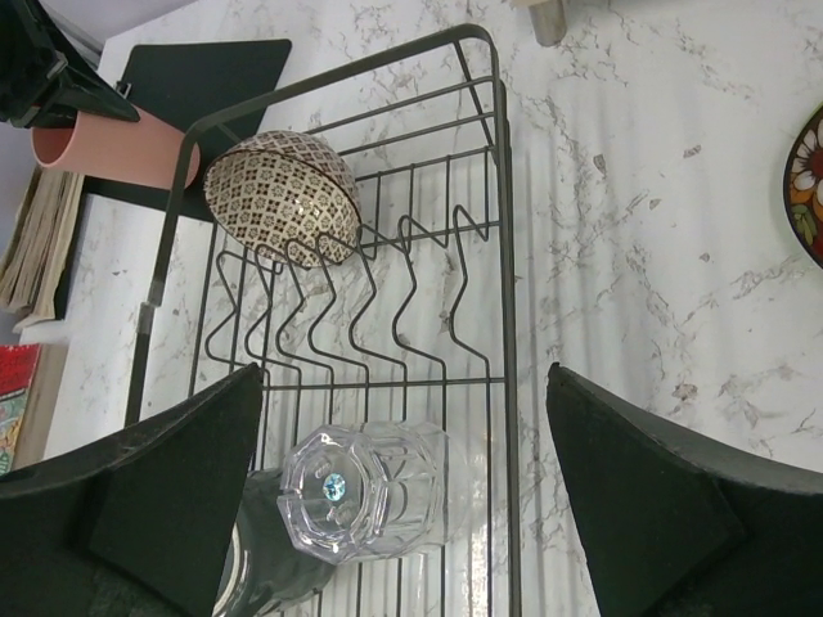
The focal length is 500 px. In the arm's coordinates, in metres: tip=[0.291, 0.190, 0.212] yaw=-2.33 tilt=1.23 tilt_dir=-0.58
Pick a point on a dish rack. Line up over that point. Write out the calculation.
Dish rack: at (324, 333)
Going straight down, the gripper lands at: (551, 429)
Offset right in the picture: about -0.177 m
Offset up in the picture: about 0.087 m
Picture right, in the arm's axes = (cos(yaw), sin(yaw)) = (cos(-2.33), sin(-2.33)) = (-0.688, -0.725)
Picture up, in the arm's axes = (-sin(yaw), cos(yaw)) = (0.725, -0.688)
Move = offset right * picture right + offset up * picture up = -0.177 * (-0.688, -0.725) + 0.087 * (0.725, -0.688) = (0.185, 0.068) m
Target = tip + move = (0.291, 0.190) + (0.185, 0.068) = (0.476, 0.258) m
Length of the move = sqrt(0.185^2 + 0.068^2) = 0.197 m
Already lined up (within 0.02 m)? 0.197 >= 0.02, so no
